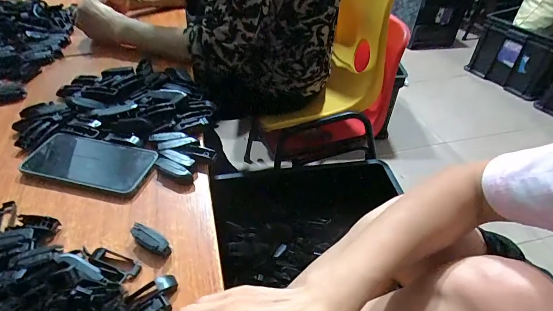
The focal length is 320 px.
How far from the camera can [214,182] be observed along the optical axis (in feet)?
2.675

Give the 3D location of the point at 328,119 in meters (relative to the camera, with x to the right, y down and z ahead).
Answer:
(0.134, -0.093, 0.823)

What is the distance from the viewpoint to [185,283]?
316 mm

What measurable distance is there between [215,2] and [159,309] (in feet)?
1.667

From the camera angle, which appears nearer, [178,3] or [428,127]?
[178,3]

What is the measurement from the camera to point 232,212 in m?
0.809

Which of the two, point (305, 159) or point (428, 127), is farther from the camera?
point (428, 127)

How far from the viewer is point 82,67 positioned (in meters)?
0.625

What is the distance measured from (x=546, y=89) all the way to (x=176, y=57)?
1.773m

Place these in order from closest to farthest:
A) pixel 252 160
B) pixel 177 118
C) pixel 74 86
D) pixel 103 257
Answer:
pixel 103 257
pixel 177 118
pixel 74 86
pixel 252 160

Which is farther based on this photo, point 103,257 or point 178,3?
point 178,3

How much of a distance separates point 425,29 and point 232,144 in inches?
61.38

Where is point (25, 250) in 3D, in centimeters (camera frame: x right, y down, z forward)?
(-25.3, 9.6, 32.3)

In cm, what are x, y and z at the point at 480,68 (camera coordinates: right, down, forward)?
(116.0, -49.7, 182.2)

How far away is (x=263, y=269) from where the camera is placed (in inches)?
29.77

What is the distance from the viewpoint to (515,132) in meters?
1.502

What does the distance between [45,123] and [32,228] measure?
204 millimetres

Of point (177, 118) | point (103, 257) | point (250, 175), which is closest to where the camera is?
point (103, 257)

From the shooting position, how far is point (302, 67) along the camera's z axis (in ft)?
2.485

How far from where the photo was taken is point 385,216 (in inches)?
12.56

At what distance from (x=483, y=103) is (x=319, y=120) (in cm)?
117.5

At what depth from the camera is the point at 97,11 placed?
649 millimetres

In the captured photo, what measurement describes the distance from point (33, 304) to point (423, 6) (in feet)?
7.259
